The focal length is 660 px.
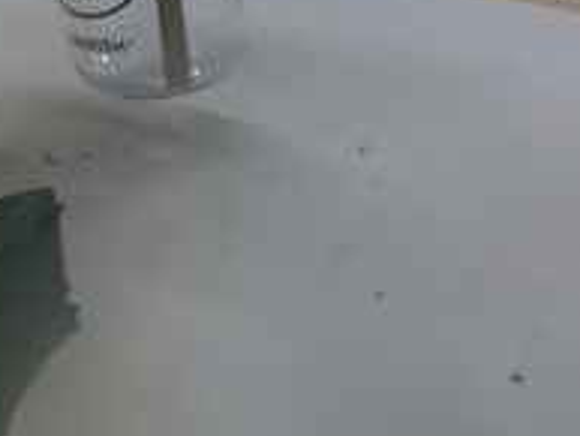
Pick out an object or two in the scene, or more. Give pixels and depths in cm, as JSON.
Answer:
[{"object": "jar", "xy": [148, 4], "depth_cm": 22.3}]

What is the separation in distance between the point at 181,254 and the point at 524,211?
0.121m

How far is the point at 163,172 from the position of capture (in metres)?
0.264

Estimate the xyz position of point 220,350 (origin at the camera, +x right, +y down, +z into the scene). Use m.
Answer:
(-0.019, 0.037, 0.187)

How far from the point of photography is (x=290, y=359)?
183mm

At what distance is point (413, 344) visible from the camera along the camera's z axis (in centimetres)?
18.6

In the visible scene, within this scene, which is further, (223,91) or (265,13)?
(265,13)

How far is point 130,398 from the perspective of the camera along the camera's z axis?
6.88 inches

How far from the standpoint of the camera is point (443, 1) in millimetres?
423

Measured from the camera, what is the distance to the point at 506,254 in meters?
0.215

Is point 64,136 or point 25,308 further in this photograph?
point 64,136

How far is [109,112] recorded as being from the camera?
1.014ft

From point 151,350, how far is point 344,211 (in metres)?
0.086

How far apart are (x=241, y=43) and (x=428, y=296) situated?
4.68 inches

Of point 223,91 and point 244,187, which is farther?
point 223,91

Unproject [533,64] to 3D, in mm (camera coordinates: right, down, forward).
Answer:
(129, -81, 337)

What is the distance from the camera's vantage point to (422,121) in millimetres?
291

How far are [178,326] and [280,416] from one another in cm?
4.4
